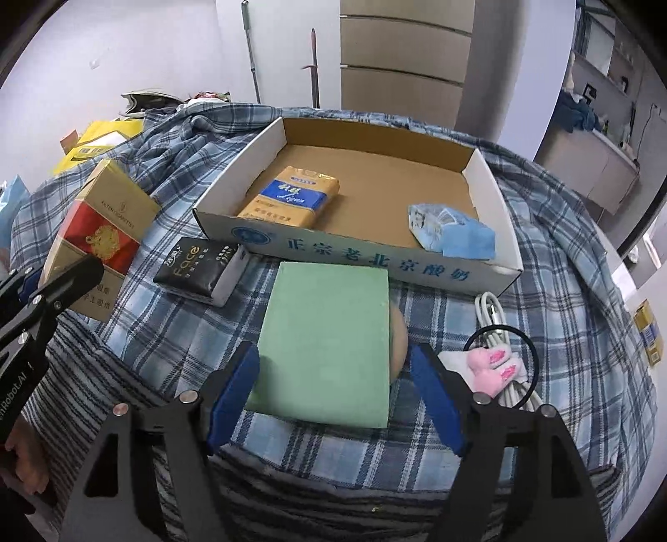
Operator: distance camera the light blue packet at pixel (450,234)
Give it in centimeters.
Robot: 14.4 centimeters or so.
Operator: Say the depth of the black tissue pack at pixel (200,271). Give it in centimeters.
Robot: It's roughly 15.8 centimeters from the lens.
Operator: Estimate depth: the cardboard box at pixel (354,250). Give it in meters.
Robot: 0.161 meters from the camera.
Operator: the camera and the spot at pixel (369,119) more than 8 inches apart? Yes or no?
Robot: Yes.
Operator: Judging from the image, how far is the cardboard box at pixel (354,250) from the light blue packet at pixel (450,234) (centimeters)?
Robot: Somewhere around 6.2 centimeters.
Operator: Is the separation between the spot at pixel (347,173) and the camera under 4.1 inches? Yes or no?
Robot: No.
